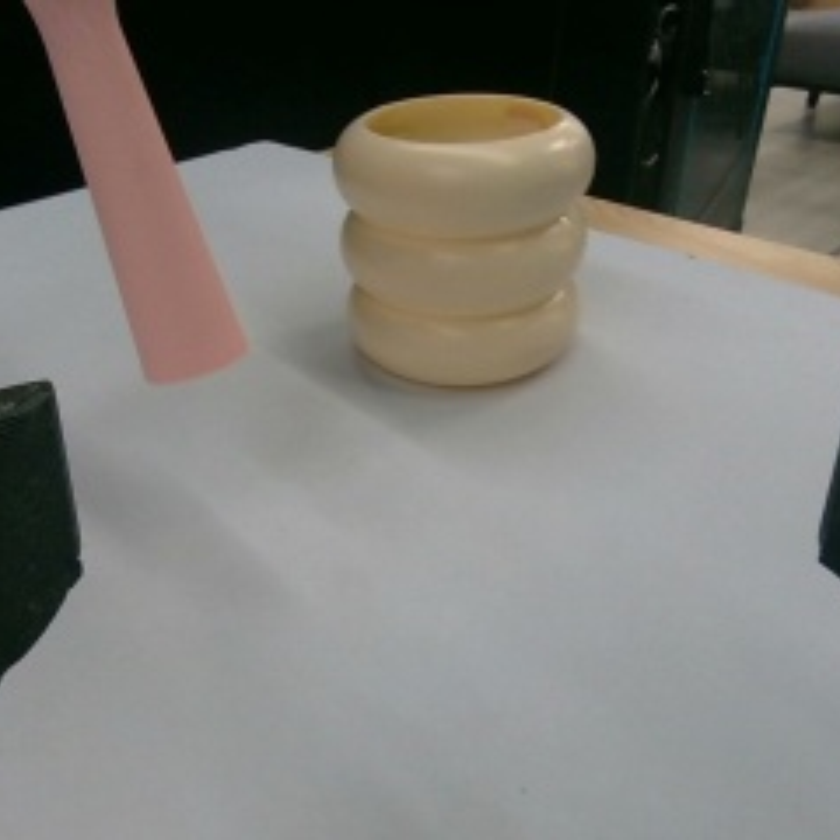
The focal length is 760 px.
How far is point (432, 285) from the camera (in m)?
0.289
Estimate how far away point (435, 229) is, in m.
0.278
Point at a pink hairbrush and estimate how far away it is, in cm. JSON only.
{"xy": [169, 341], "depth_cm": 21.0}
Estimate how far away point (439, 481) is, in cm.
27.0
